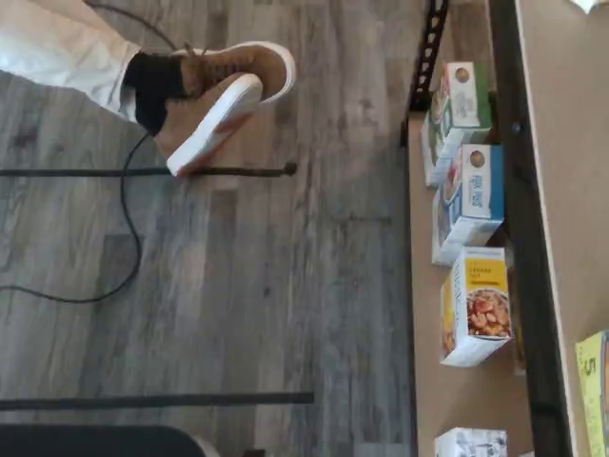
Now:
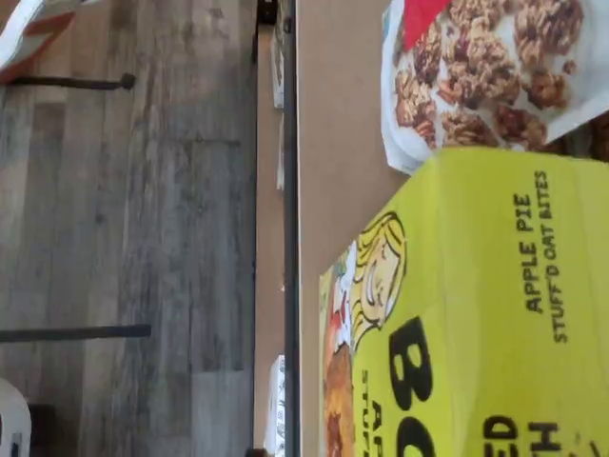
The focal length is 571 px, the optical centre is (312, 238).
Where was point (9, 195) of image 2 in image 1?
[191, 271]
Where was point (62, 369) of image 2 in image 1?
[235, 432]
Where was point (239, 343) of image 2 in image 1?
[397, 414]
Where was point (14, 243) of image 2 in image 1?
[195, 313]
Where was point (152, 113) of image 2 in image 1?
[311, 196]
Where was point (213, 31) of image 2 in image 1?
[364, 120]
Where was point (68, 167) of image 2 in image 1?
[240, 245]
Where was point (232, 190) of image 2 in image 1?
[385, 265]
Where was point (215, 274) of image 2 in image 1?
[372, 345]
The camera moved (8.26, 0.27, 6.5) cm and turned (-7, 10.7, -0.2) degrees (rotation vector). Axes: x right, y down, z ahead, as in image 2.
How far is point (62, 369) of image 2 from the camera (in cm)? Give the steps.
In image 1: (235, 432)
Lens distortion: small
Corrected for the turn = (235, 432) rotated by (7, -10.7, 0.2) degrees = (126, 363)
Shift in x = 126 − 62 = 64 px
Pixels from centre = 126 − 312 = -186 px
Depth = (focal length × move right − pixels from centre × move ahead) / shift = (571 × 8.26 − (-186) × 6.5) / 64 = (4716.46 − (-1209)) / 64 = 5925.46 / 64 = 92.6 cm
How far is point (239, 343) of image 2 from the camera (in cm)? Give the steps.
In image 1: (397, 414)
Lens distortion: small
Corrected for the turn = (397, 414) rotated by (7, -10.7, 0.2) degrees = (288, 339)
Shift in x = 288 − 239 = 49 px
Pixels from centre = 288 − 312 = -24 px
Depth = (focal length × move right − pixels from centre × move ahead) / shift = (571 × 8.26 − (-24) × 6.5) / 49 = (4716.46 − (-156)) / 49 = 4872.46 / 49 = 99.4 cm
